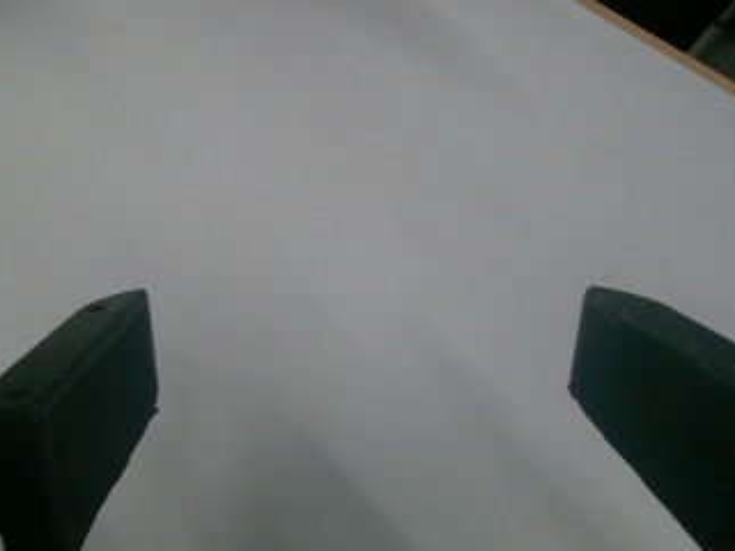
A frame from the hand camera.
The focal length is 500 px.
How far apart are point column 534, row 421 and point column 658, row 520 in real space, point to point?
43 mm
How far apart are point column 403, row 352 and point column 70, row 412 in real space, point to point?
114 mm
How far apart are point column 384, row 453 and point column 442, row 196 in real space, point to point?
116 mm
